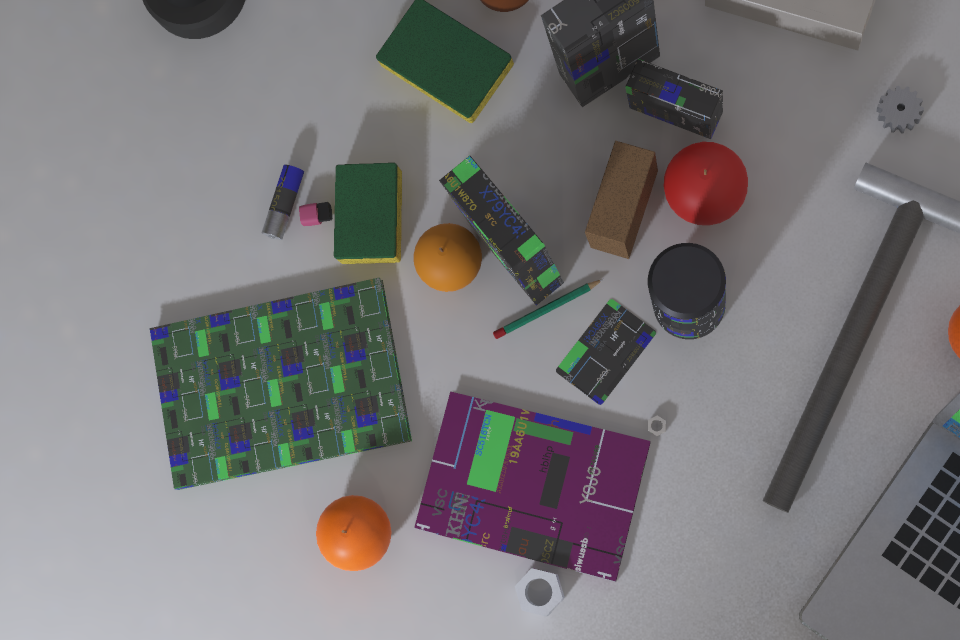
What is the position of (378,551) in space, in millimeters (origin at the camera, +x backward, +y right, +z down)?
(-1424, -91, 208)

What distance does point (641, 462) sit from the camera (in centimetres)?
143.7

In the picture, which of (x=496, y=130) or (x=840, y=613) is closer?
(x=840, y=613)

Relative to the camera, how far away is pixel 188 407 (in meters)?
1.506

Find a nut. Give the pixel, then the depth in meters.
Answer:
(525, 599), 1.422 meters

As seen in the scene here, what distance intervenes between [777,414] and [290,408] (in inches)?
17.72

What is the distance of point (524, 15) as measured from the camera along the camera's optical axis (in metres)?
1.534

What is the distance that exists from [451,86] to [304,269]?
0.224 metres

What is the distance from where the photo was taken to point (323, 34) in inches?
61.51

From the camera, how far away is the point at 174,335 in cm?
152.0

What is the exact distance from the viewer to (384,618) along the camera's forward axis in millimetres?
1458

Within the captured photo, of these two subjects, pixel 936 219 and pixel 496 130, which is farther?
pixel 496 130

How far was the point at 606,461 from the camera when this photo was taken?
4.731 feet

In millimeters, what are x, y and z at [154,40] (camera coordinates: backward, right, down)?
(-1588, -325, -279)

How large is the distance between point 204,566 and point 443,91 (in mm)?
502

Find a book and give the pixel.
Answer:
(279,384)

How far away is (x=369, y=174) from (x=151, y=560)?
419 millimetres

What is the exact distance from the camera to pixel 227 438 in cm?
149.5
